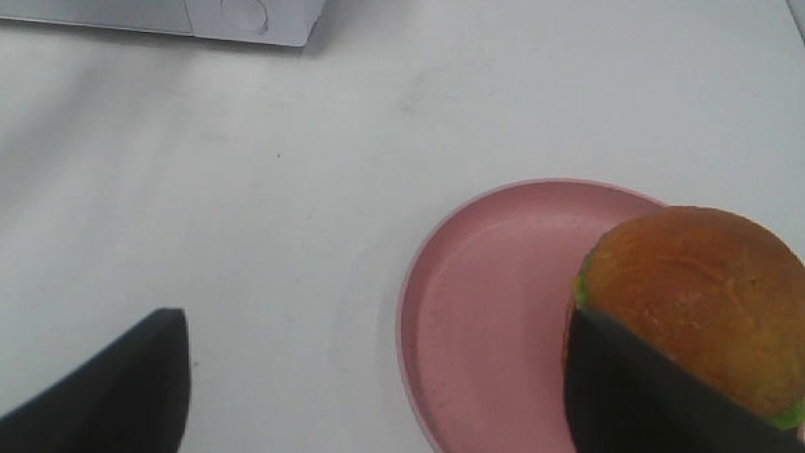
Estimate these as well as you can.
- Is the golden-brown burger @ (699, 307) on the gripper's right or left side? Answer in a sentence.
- To reach the golden-brown burger @ (699, 307), the hand has to go right.
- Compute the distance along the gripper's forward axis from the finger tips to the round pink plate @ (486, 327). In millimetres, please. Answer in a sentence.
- For the fingertips to be even with the round pink plate @ (486, 327), the arm must advance 218 mm.
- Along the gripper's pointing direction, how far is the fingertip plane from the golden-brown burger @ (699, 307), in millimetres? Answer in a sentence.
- The fingertips would come level with the golden-brown burger @ (699, 307) after a forward move of 123 mm.
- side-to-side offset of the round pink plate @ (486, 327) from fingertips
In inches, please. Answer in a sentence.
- The side offset from the fingertips to the round pink plate @ (486, 327) works out to 2.6 in to the right.
